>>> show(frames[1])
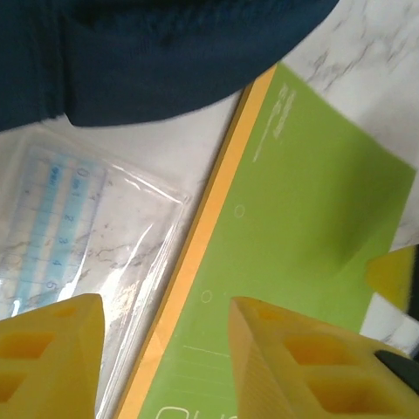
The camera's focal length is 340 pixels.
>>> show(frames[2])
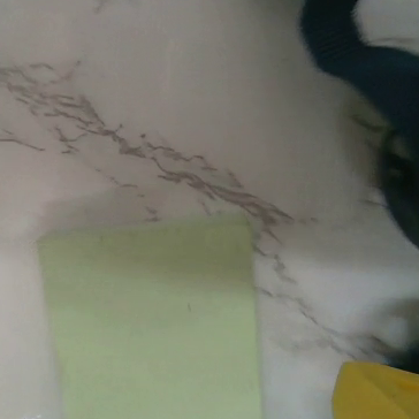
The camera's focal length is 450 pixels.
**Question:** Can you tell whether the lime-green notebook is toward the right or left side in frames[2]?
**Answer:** Left

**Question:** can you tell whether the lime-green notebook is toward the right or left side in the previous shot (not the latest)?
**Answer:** Right

